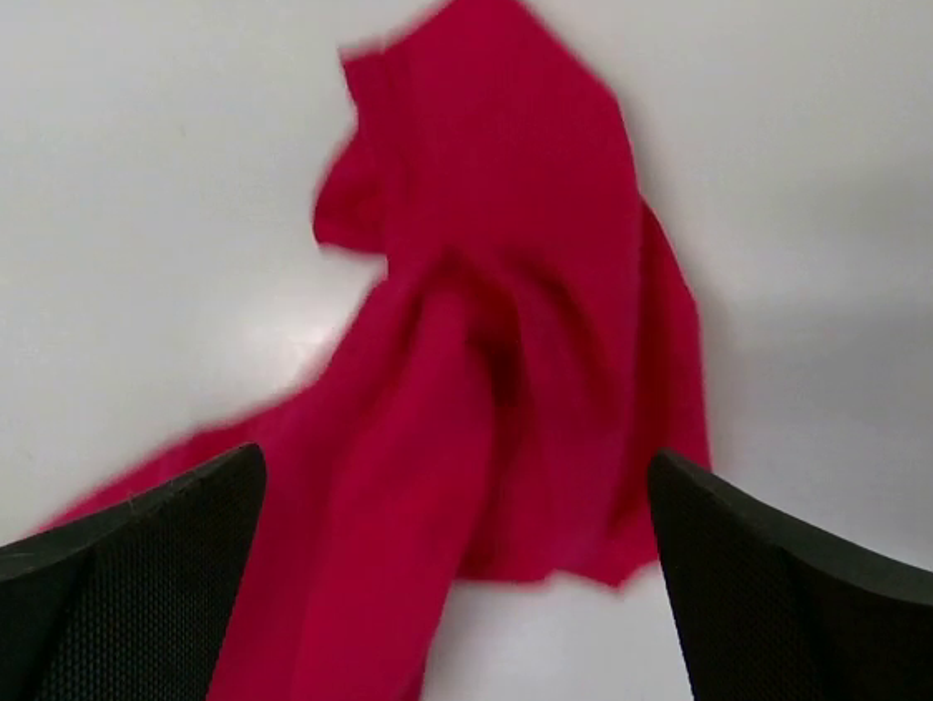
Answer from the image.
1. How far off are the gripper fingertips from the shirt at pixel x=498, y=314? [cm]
Distance is 13.6 cm.
